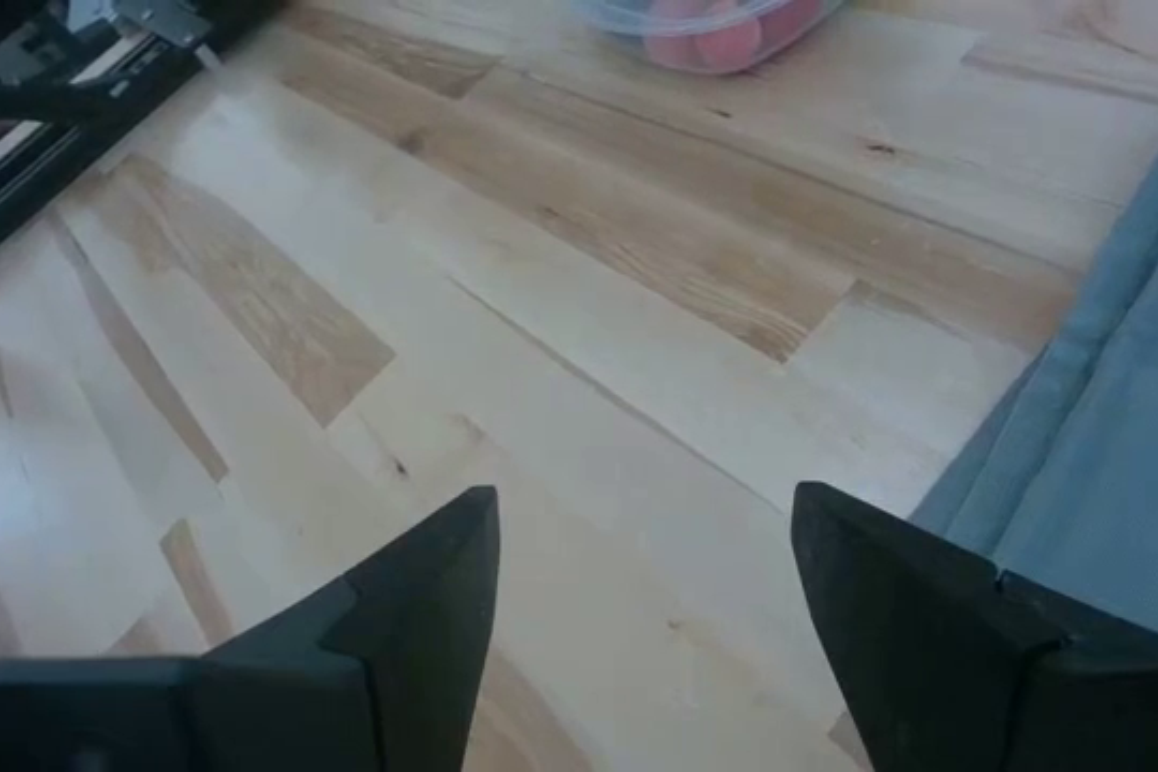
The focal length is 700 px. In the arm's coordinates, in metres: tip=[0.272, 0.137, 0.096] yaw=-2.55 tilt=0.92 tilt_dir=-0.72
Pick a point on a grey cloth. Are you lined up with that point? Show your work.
Grey cloth: at (1135, 449)
Going straight down, the gripper lands at: (746, 641)
Gap right in the picture ≈ 0.109 m
Gap up in the picture ≈ 0.040 m
Picture right, in the arm's axes = (cos(yaw), sin(yaw)) = (cos(-2.55), sin(-2.55)) = (-0.830, -0.558)
Picture up, in the arm's axes = (-sin(yaw), cos(yaw)) = (0.558, -0.830)
Move = gap right × picture right + gap up × picture up = 0.109 × (-0.830, -0.558) + 0.040 × (0.558, -0.830) = (-0.068, -0.094) m
Target = tip + move = (0.272, 0.137) + (-0.068, -0.094) = (0.204, 0.043) m
Distance to move = √((-0.068)² + (-0.094)²) = 0.116 m
Lined up (within 0.02 m)? 0.116 ≥ 0.02, so no
